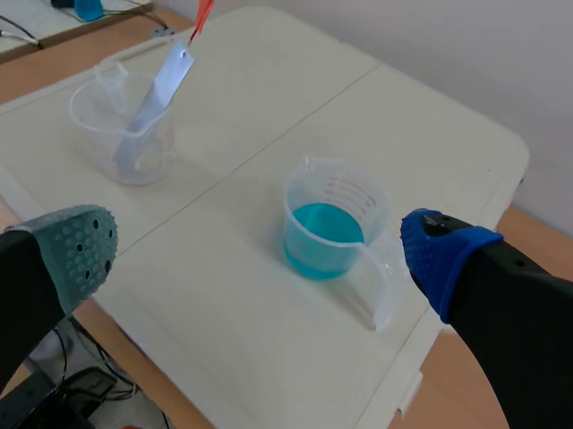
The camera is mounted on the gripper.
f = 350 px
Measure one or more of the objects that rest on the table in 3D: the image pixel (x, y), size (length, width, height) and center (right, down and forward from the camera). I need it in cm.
clear plastic measuring cup: [130, 147], [10.2, 8.2, 8.9], [-16.7, -8.5, 36.7] cm
clear plastic measuring cup: [336, 216], [14.0, 8.9, 8.4], [5.7, 2.2, 33.0] cm

